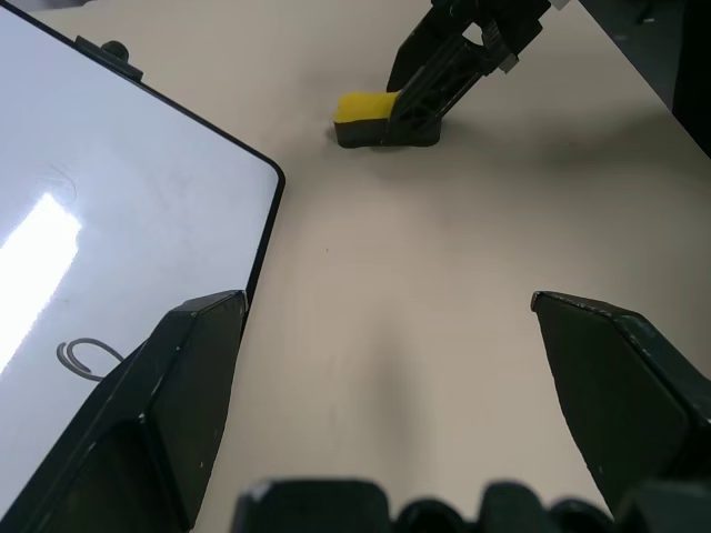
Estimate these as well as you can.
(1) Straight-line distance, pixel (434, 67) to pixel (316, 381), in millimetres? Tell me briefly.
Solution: In the real scene, pixel (434, 67) and pixel (316, 381) are separated by 178 millimetres, point to point.
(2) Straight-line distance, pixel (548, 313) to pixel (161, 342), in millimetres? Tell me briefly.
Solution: In the real scene, pixel (548, 313) and pixel (161, 342) are separated by 79 millimetres, point to point.
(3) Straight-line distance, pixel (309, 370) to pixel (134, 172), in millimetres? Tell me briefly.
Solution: In the real scene, pixel (309, 370) and pixel (134, 172) are separated by 116 millimetres, point to point.
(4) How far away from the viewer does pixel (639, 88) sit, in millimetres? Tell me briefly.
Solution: The range from the camera to pixel (639, 88) is 312 millimetres.
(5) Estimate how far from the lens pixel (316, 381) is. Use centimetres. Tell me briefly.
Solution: From the viewpoint of this photo, pixel (316, 381) is 19.2 centimetres away.
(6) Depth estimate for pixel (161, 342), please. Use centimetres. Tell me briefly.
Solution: Pixel (161, 342) is at a depth of 6.8 centimetres.
